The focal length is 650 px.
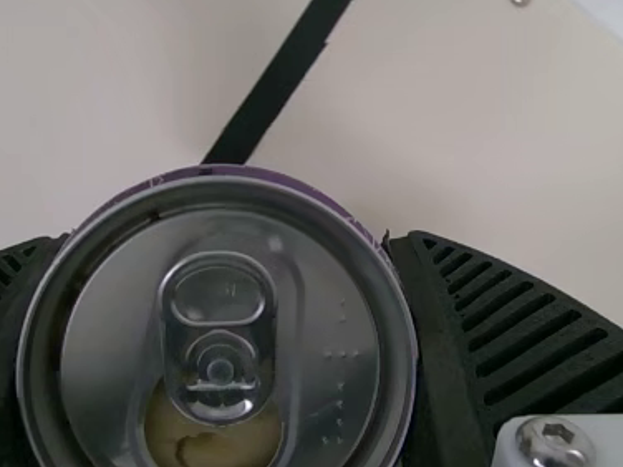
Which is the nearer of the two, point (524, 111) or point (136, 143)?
point (136, 143)

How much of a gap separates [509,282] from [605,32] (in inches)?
13.80

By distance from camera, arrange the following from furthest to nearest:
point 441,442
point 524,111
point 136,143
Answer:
point 524,111 > point 136,143 > point 441,442

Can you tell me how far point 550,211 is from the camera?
0.379m

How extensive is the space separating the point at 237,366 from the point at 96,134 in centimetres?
25.7

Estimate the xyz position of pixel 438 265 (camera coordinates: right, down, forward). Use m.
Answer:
(0.020, 0.005, 0.107)

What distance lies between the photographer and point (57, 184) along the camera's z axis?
30.9 centimetres

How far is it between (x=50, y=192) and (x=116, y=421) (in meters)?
0.247

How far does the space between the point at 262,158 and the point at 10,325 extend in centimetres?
25.1

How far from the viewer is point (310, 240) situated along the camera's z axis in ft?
0.293

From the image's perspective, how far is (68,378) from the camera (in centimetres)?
8.8

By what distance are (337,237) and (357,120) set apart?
26.8cm

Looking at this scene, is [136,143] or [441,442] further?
[136,143]

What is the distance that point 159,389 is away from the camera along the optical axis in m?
0.088

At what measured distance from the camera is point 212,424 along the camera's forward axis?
0.280 ft

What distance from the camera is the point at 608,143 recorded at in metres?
0.390

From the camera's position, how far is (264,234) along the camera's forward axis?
0.089 m

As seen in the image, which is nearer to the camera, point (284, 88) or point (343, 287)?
point (343, 287)

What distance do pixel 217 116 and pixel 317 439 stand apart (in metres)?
0.260

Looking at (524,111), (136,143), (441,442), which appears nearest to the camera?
(441,442)

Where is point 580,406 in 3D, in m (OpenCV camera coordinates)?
(0.031, 0.020, 0.076)

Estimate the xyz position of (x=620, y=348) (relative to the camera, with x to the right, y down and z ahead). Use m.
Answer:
(0.038, 0.014, 0.083)

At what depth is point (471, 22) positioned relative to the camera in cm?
36.8
